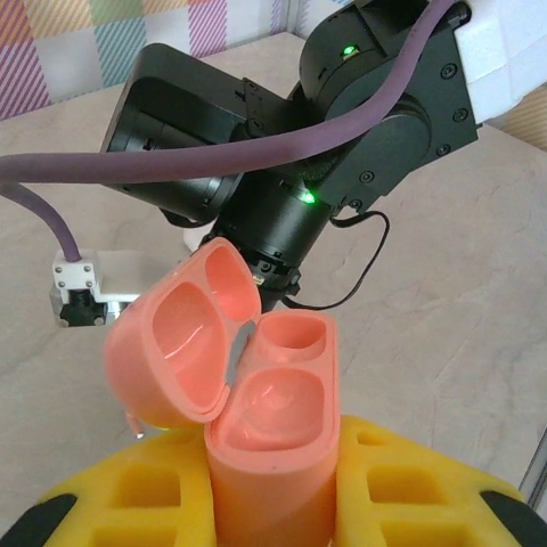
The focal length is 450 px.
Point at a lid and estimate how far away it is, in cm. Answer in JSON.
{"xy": [206, 308], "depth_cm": 8.4}
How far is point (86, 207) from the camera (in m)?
0.493
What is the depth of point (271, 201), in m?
0.231
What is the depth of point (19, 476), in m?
0.305
